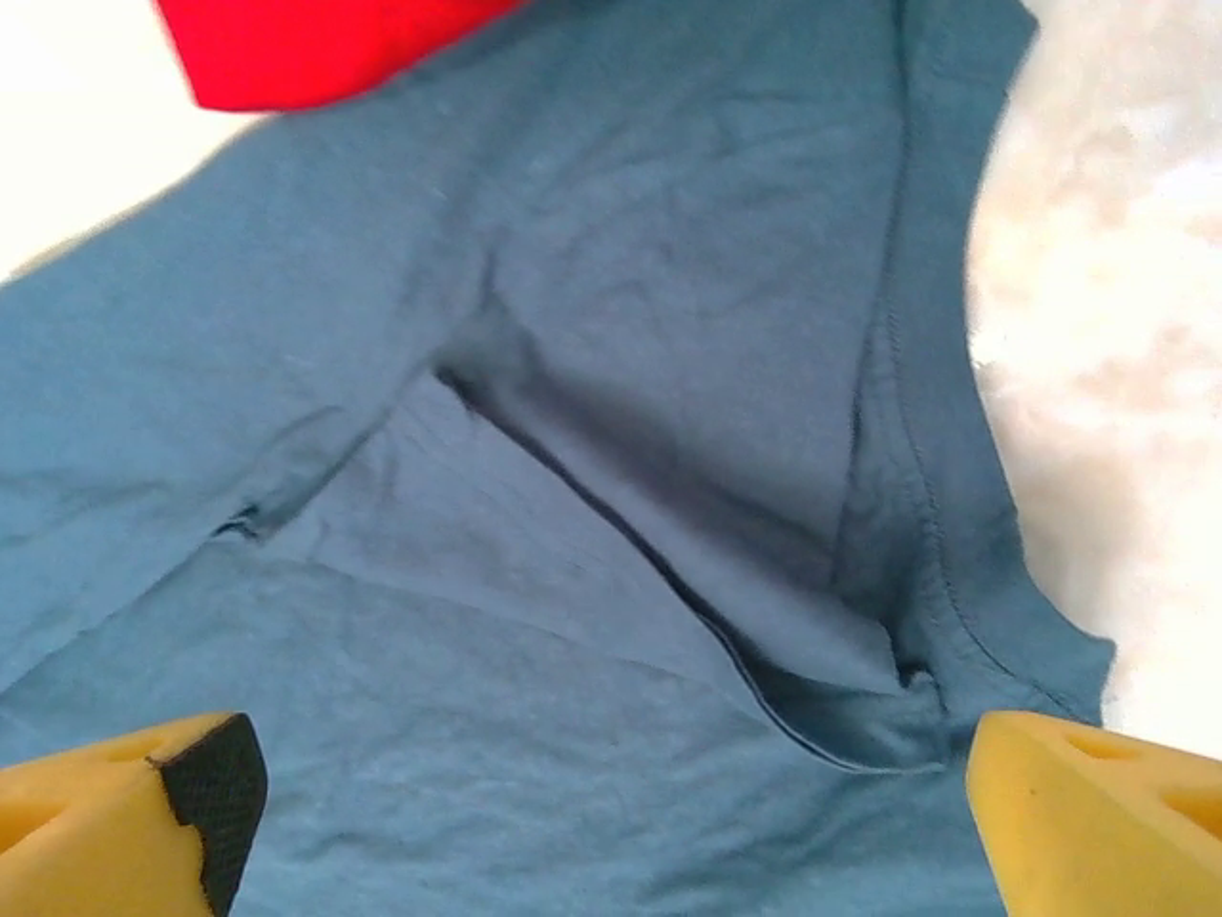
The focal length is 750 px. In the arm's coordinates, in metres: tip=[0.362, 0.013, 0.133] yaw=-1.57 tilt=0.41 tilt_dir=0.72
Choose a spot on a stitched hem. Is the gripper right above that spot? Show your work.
Stitched hem: pixel (919, 480)
Going straight down, the gripper lands at: (718, 555)
Gap right in the picture ≈ 0.048 m
Gap up in the picture ≈ 0.017 m
Picture right, in the arm's axes = (cos(yaw), sin(yaw)) = (cos(-1.57), sin(-1.57)) = (0.001, -1.000)
Picture up, in the arm's axes = (-sin(yaw), cos(yaw)) = (1.000, 0.001)
Move = gap right × picture right + gap up × picture up = 0.048 × (0.001, -1.000) + 0.017 × (1.000, 0.001) = (0.017, -0.048) m
New position = tip + move = (0.362, 0.013) + (0.017, -0.048) = (0.379, -0.035) m
Distance to move = √(0.017² + (-0.048)²) = 0.051 m
Lined up (within 0.02 m)? 0.051 ≥ 0.02, so no
